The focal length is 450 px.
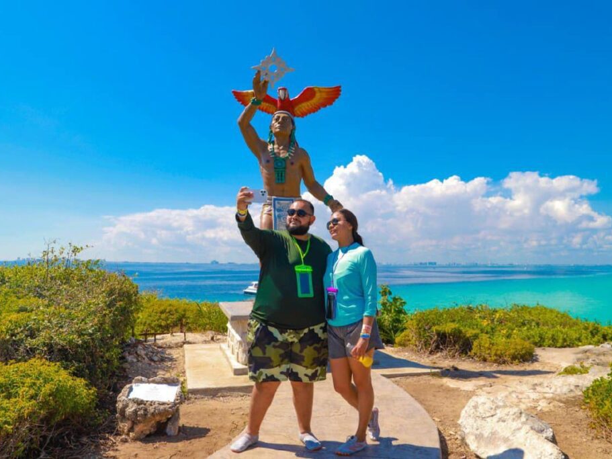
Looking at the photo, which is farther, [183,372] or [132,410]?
[183,372]

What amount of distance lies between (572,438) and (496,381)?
6.14 feet

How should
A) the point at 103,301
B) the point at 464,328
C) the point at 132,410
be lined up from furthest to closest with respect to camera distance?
the point at 464,328
the point at 103,301
the point at 132,410

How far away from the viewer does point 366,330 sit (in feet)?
9.18

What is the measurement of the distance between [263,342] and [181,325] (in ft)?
20.7

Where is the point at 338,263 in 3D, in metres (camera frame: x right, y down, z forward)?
(0.22, 0.22, 2.99)

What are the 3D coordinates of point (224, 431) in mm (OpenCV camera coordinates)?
(-714, 1761, 3923)

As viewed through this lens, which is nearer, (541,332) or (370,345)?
(370,345)

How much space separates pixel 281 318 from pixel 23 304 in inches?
140

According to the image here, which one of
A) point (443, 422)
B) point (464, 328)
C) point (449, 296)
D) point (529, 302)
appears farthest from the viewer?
point (449, 296)

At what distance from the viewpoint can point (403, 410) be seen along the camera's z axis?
4175 millimetres

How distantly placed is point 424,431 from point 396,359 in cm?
279

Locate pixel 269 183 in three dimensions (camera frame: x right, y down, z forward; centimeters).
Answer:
(-43, -55, 532)

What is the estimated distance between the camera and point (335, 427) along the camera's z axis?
12.2 ft

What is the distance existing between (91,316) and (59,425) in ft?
4.02

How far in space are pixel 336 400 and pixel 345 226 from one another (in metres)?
2.13

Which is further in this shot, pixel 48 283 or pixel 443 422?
pixel 48 283

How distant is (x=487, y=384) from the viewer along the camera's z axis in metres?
5.59

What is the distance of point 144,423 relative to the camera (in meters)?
3.66

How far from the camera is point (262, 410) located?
316cm

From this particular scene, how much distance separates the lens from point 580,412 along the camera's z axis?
446cm

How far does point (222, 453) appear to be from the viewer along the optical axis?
125 inches

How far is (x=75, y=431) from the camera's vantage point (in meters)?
3.69
